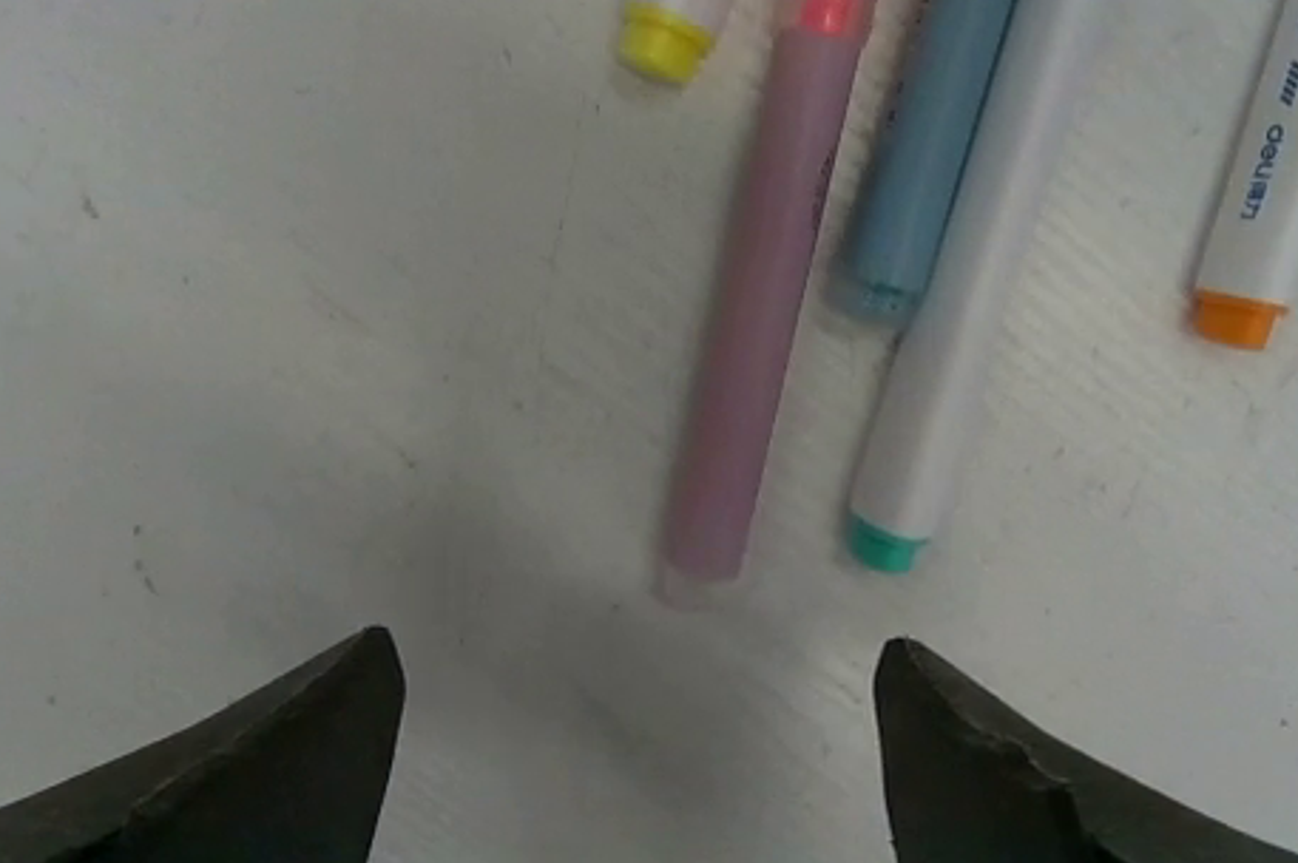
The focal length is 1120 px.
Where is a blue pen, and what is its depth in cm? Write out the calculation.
Position in the image: (898, 220)
Endpoints: (909, 67), (985, 90)
Span in the image = sqrt((985 - 909)**2 + (90 - 67)**2) = 79 px
True span ~ 1.1 cm
Distance = focal length * true span / span in the image = 1120 * 1.1 / 79 = 15.6 cm
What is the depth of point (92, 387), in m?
0.17
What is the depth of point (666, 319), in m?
0.16
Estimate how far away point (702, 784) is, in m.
0.18
